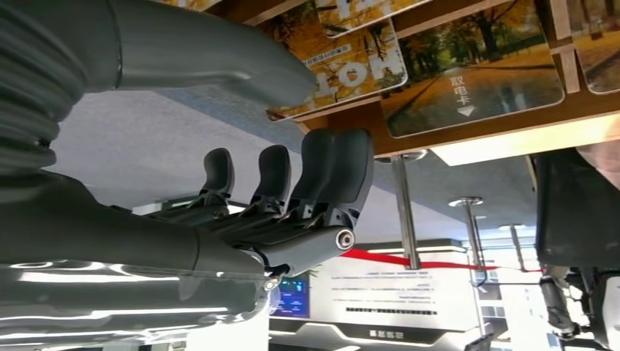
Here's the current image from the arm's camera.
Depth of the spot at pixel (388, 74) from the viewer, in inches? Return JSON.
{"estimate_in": 3.8}
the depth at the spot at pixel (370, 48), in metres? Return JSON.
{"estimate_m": 0.098}
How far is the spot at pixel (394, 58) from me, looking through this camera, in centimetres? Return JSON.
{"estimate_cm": 9.5}
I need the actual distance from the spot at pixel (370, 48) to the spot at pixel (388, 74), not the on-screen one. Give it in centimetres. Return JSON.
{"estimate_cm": 1.0}
